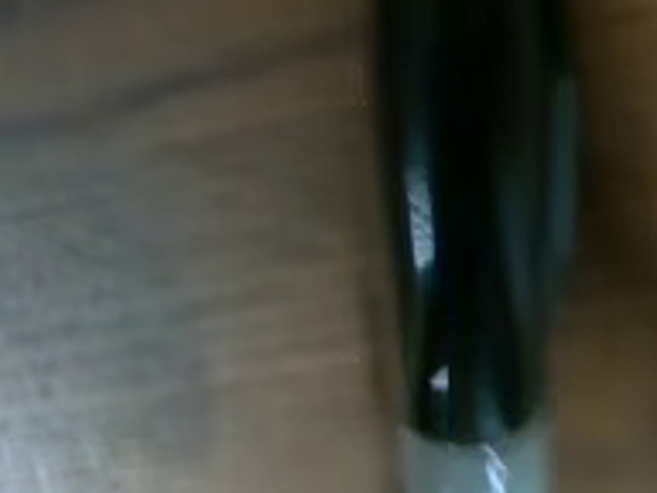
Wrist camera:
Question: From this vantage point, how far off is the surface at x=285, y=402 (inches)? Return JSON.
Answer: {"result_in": 4.3}

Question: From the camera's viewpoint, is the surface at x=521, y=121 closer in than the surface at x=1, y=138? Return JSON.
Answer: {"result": true}

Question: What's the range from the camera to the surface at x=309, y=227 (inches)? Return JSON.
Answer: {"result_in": 3.9}

